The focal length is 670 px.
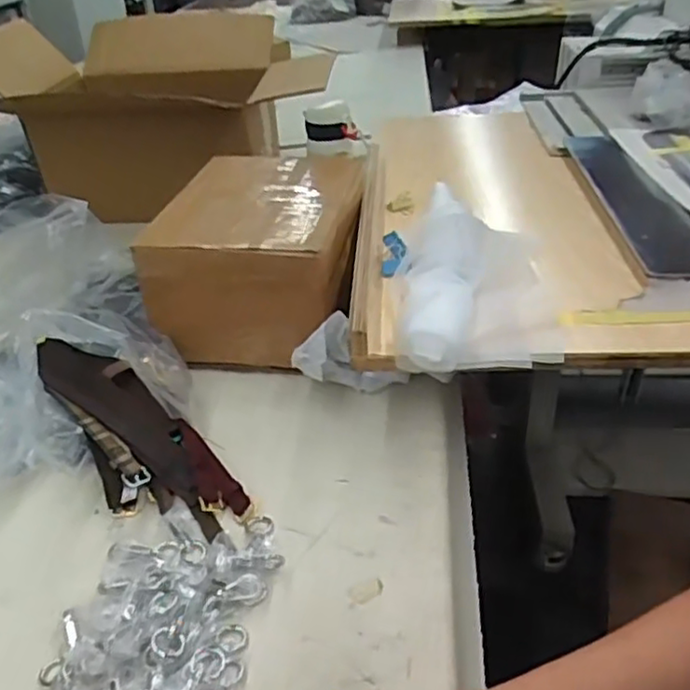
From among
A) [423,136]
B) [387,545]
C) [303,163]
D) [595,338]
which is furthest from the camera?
[423,136]

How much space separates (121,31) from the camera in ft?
4.14

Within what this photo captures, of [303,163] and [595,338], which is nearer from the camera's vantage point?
[595,338]

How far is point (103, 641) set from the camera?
47.0 cm

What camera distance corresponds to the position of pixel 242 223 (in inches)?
28.10

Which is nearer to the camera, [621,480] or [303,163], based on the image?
[303,163]

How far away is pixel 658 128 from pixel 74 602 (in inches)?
41.78

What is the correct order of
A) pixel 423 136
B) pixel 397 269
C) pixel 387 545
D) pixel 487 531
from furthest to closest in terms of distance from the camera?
pixel 487 531, pixel 423 136, pixel 397 269, pixel 387 545

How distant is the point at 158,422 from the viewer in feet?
2.10

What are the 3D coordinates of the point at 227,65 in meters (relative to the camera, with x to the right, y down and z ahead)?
(-0.217, -0.519, 1.243)

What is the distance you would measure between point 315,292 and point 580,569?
0.94m

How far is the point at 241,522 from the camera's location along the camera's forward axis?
0.57 meters

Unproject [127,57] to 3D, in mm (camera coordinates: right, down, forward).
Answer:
(-428, -565, 1314)

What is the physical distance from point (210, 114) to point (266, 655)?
75.2cm

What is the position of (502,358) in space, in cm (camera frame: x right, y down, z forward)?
(13.7, 1.2, 58.4)

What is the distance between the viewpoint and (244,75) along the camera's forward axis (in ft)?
3.92

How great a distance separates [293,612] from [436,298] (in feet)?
0.96

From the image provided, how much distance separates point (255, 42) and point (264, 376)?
71.0 centimetres

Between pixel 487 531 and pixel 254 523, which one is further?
pixel 487 531

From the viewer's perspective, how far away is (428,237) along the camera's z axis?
2.393 ft

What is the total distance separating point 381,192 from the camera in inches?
34.75

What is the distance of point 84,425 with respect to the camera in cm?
63.6

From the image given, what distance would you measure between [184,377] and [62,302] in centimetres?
22.0
